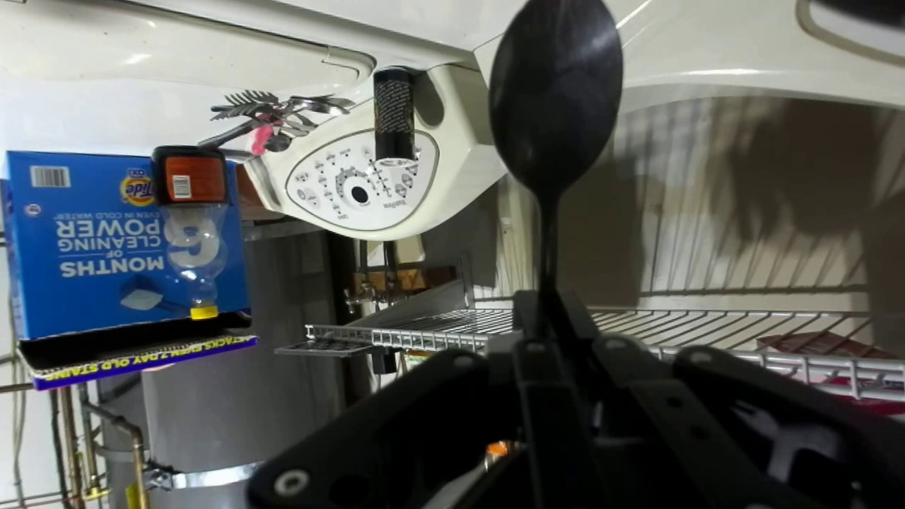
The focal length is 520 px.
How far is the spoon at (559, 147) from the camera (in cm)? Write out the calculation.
Actual span: about 3.2 cm
Edges: (496, 147), (604, 147)
Span in pixels = 604 - 496 = 108 px
Depth = focal length * actual span / span in pixels = 520 * 3.2 / 108 = 15.4 cm
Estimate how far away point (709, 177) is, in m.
0.691
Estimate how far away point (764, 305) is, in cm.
64.7
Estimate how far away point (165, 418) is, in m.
1.172
